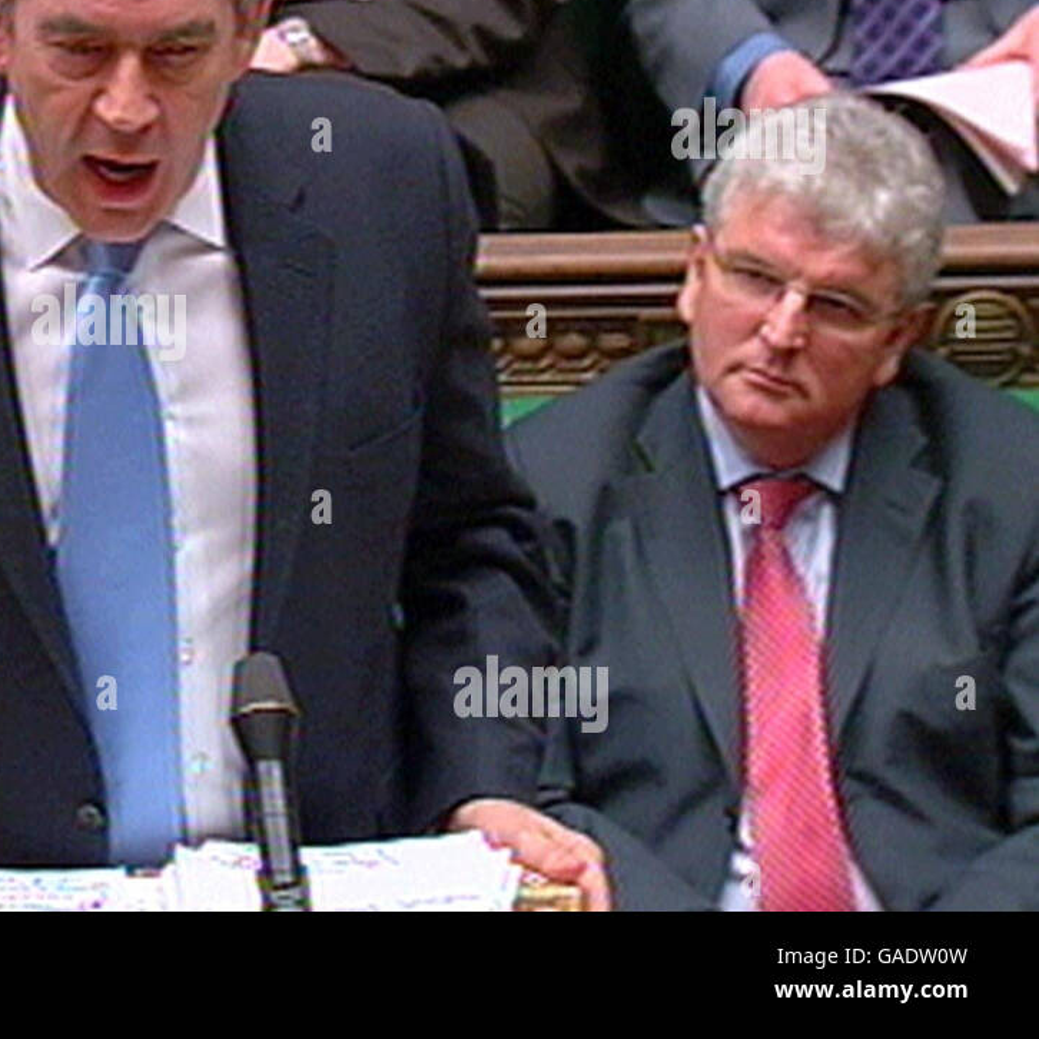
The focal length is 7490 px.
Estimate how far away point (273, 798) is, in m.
3.131
